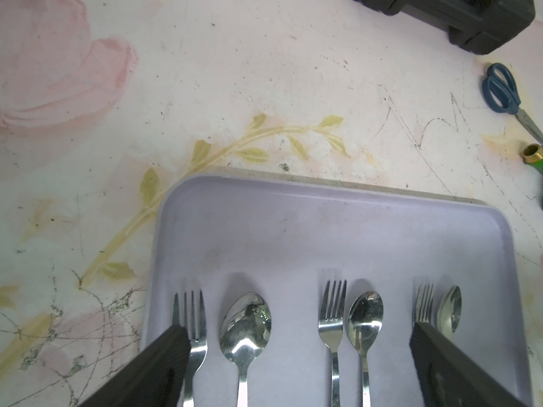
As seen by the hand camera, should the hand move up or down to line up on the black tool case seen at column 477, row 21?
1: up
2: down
1
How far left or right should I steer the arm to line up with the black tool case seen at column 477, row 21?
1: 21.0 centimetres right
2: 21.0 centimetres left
1
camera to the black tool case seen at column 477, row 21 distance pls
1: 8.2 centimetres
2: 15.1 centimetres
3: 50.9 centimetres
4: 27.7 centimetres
4
